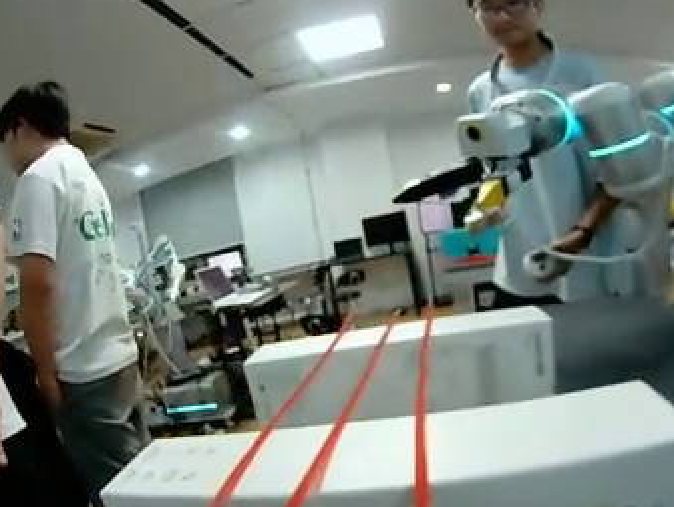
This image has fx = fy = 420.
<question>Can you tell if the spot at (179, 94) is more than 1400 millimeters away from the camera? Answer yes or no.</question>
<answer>Yes.</answer>
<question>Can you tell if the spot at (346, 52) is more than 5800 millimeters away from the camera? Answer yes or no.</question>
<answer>No.</answer>
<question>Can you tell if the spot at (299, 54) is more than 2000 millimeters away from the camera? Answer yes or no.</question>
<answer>Yes.</answer>
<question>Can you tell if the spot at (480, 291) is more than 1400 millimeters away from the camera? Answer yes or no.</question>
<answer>Yes.</answer>
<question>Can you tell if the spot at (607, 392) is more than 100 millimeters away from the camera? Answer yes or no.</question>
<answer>Yes.</answer>
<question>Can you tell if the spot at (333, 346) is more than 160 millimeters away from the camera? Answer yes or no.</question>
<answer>Yes.</answer>
